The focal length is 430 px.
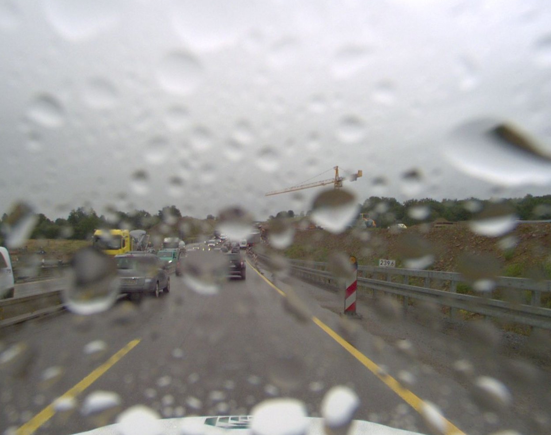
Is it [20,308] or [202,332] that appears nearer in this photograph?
[202,332]

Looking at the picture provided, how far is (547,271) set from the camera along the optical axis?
15988mm

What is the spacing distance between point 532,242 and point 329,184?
13533 millimetres

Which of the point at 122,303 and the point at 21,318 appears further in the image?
the point at 122,303

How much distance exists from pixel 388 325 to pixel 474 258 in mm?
13633

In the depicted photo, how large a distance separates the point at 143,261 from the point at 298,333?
6.13 m

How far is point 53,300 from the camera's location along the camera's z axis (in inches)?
443

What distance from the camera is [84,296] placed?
13.5m

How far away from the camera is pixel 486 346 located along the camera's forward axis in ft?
24.5

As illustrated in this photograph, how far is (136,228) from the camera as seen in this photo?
545 inches

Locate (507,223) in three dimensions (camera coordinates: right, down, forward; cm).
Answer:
(1207, 42, 2401)

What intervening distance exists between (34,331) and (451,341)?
8.08 meters

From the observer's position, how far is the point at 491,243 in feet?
73.8

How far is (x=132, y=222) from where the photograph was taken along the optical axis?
13763mm

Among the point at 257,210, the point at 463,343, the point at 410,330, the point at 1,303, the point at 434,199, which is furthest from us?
the point at 257,210

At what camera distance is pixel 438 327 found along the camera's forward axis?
30.8ft

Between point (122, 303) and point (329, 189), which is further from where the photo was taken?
point (122, 303)

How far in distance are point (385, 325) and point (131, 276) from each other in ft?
26.5

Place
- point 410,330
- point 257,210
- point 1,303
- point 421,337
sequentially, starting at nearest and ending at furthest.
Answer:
1. point 421,337
2. point 410,330
3. point 1,303
4. point 257,210

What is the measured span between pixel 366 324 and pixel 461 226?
20.9 m

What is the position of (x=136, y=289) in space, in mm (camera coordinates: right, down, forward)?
(-4607, 2351, 13622)

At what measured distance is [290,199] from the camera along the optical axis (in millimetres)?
30437

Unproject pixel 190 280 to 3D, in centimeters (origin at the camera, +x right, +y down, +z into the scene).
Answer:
(-516, 372, 2506)
